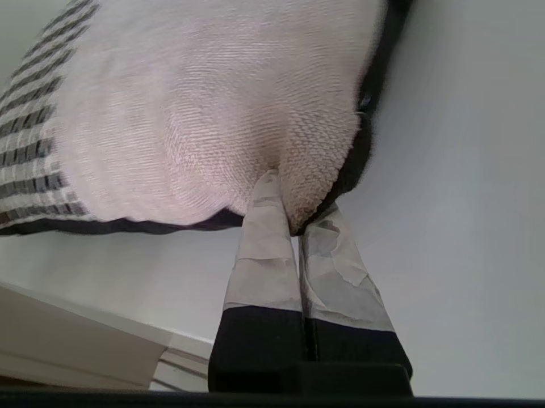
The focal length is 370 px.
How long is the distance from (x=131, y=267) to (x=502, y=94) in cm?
27.0

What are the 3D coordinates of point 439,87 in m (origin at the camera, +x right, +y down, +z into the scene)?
(0.102, -0.071, 0.227)

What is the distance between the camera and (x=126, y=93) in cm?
15.9

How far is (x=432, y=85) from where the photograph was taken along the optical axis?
22.9cm

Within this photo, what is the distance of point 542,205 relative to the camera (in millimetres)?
168

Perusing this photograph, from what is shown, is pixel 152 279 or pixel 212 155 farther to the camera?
pixel 152 279

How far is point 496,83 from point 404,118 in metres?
0.052

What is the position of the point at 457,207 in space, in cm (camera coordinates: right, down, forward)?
(9.2, 0.2, 18.5)

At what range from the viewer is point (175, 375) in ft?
2.465

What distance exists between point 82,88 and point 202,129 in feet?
0.290

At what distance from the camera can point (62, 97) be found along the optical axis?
7.48 inches

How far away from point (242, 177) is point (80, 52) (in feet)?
0.448

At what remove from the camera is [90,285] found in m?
0.290

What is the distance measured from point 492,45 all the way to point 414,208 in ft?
0.392

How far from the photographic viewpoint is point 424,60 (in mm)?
239

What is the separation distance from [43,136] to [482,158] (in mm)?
238

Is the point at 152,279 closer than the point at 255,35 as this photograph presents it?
No

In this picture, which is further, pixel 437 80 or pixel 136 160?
pixel 437 80

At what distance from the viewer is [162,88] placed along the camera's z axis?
0.147 m

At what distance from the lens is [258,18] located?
5.71 inches

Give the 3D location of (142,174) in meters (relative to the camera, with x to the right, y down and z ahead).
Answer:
(-0.057, -0.013, 0.157)
